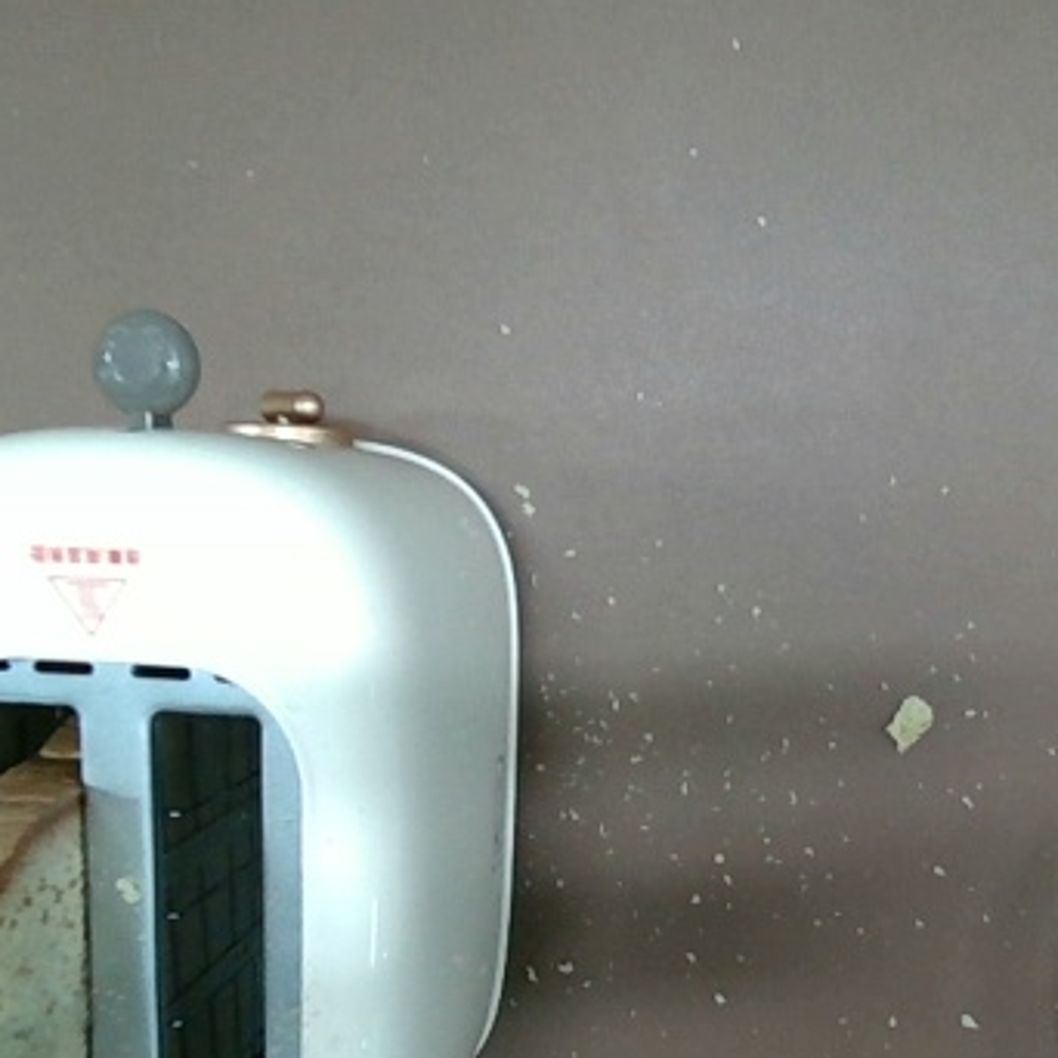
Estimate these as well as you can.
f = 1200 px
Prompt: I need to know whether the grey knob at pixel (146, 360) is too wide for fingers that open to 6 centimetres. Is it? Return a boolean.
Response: False

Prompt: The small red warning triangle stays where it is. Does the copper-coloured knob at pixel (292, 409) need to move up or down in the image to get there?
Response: down

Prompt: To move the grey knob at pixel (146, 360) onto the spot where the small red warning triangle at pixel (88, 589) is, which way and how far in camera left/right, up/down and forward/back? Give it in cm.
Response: 0.7 left / 5.3 down / 1.1 back

